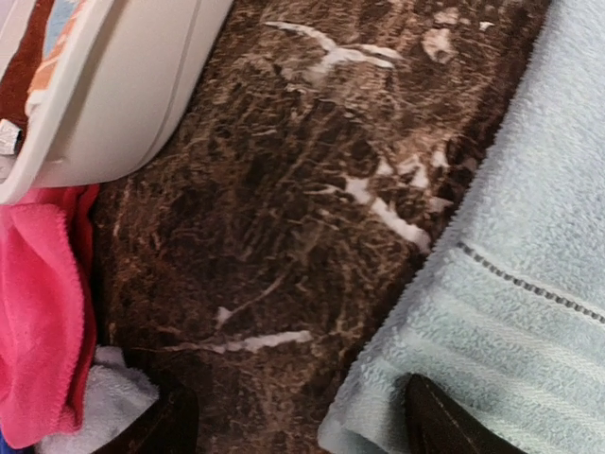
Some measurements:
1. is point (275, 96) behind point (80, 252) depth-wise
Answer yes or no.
no
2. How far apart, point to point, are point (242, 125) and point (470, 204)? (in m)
0.10
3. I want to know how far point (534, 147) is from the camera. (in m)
0.07
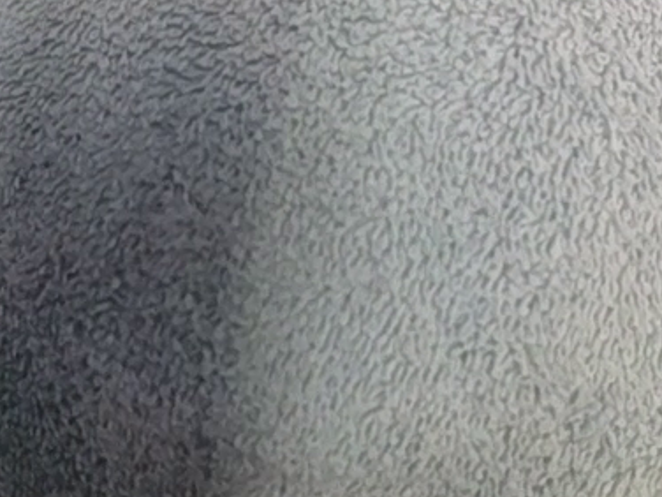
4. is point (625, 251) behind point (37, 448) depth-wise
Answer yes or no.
no
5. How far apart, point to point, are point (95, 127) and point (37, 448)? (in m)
0.06
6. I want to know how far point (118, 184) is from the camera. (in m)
0.09
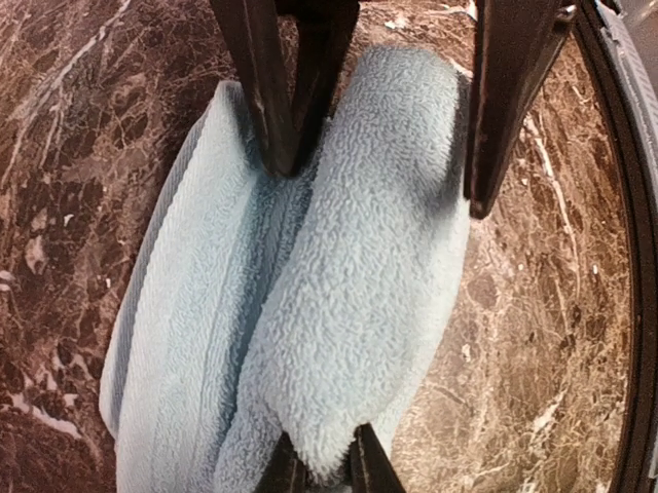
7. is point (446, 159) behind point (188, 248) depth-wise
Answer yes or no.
no
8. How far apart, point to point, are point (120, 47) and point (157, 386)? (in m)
0.16
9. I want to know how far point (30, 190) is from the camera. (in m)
0.12
